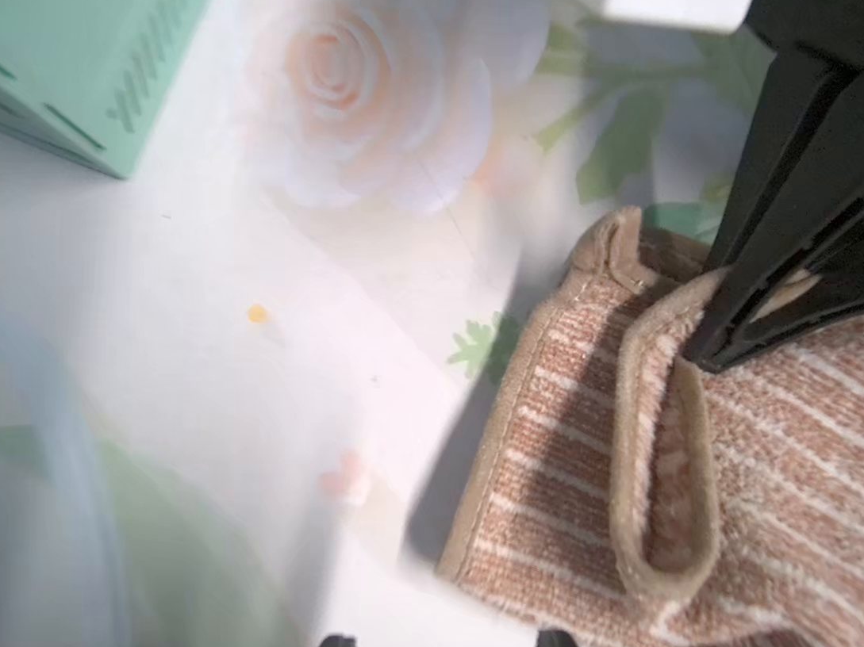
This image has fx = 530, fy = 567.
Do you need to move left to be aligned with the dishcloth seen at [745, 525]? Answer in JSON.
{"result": false}
